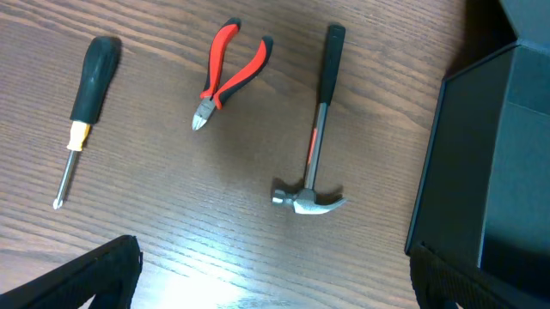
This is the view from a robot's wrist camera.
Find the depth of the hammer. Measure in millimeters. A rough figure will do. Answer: 244
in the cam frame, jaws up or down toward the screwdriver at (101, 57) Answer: up
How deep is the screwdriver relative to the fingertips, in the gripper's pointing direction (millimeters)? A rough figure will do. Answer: 175
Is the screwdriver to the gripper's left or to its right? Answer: left
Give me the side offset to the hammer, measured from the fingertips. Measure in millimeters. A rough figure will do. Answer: right by 22
